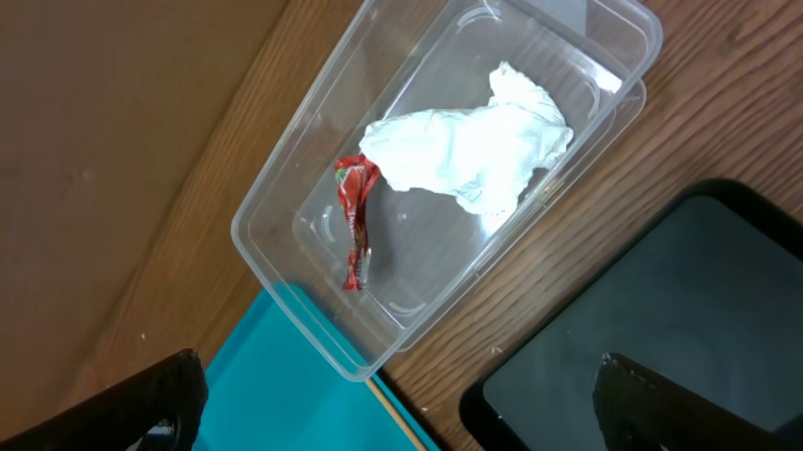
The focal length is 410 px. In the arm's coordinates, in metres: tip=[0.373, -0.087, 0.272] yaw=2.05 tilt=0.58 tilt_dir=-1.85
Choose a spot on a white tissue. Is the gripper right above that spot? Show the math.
White tissue: at (464, 154)
Where the gripper would land: (540, 251)
Offset right in the picture ≈ -0.058 m
Offset up in the picture ≈ 0.082 m
Picture right, in the arm's axes = (cos(yaw), sin(yaw)) = (cos(2.05), sin(2.05)) = (-0.461, 0.887)
Picture up, in the arm's axes = (-sin(yaw), cos(yaw)) = (-0.887, -0.461)
Move = offset right * picture right + offset up * picture up = -0.058 * (-0.461, 0.887) + 0.082 * (-0.887, -0.461) = (-0.046, -0.089) m
Target = tip + move = (0.373, -0.087) + (-0.046, -0.089) = (0.327, -0.176) m
Distance to move = sqrt((-0.046)^2 + (-0.089)^2) = 0.100 m
Lined up (within 0.02 m)? 0.100 >= 0.02, so no
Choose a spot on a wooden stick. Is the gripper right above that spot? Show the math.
Wooden stick: at (383, 401)
Where the gripper would land: (540, 251)
Offset right in the picture ≈ -0.149 m
Offset up in the picture ≈ -0.163 m
Picture right, in the arm's axes = (cos(yaw), sin(yaw)) = (cos(2.05), sin(2.05)) = (-0.461, 0.887)
Picture up, in the arm's axes = (-sin(yaw), cos(yaw)) = (-0.887, -0.461)
Move = offset right * picture right + offset up * picture up = -0.149 * (-0.461, 0.887) + (-0.163) * (-0.887, -0.461) = (0.213, -0.057) m
Target = tip + move = (0.373, -0.087) + (0.213, -0.057) = (0.586, -0.144) m
Distance to move = sqrt(0.213^2 + (-0.057)^2) = 0.220 m
Lined up (within 0.02 m)? 0.220 >= 0.02, so no
